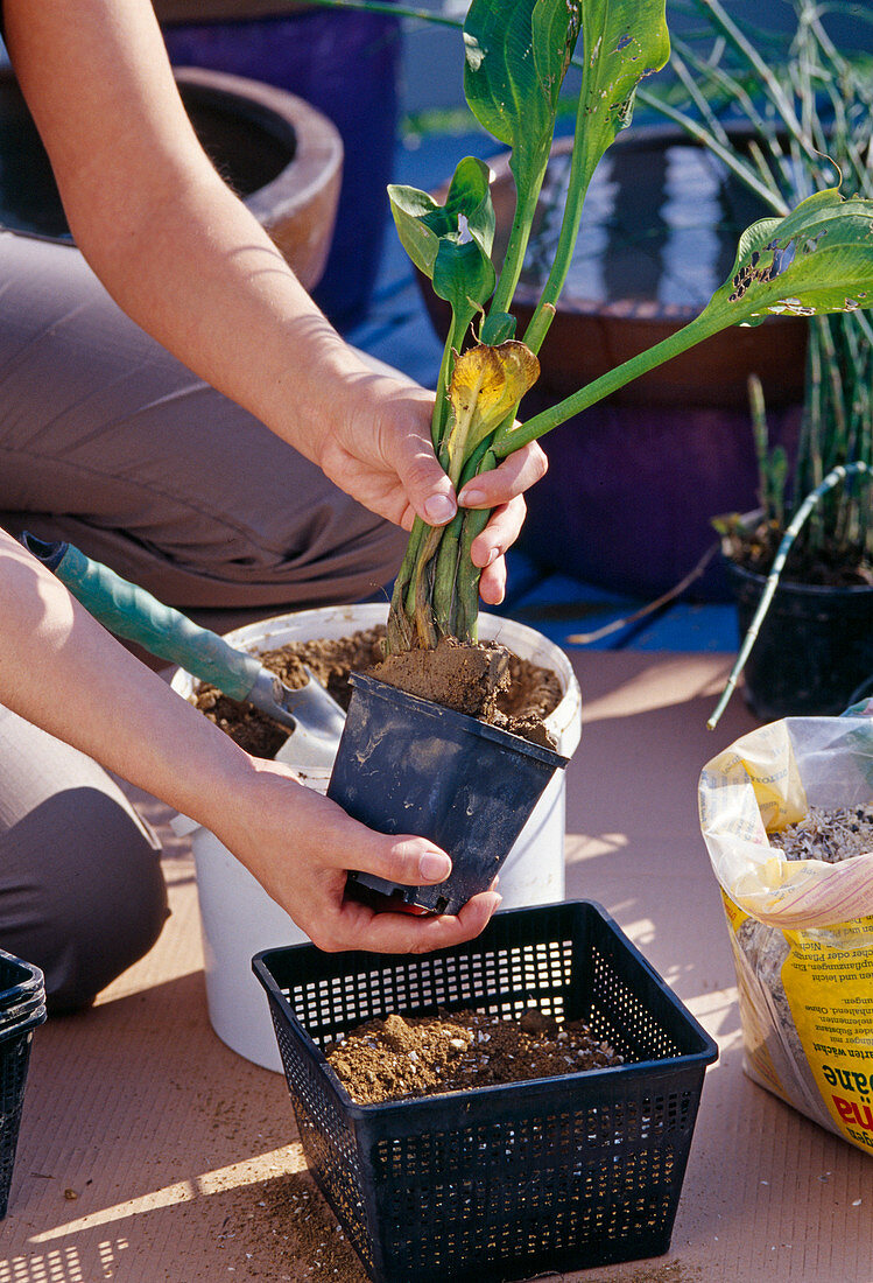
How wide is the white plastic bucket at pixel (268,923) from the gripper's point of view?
about 243 millimetres
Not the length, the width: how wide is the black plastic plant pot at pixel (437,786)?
about 112 millimetres
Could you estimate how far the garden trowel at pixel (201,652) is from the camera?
about 1176 millimetres
